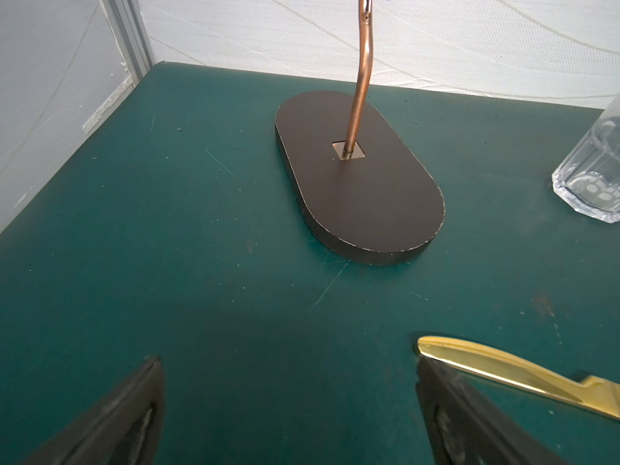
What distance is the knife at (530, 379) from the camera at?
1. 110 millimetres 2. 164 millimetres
2.
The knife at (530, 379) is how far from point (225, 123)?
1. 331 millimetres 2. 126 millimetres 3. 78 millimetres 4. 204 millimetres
1.
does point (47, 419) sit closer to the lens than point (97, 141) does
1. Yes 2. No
1.
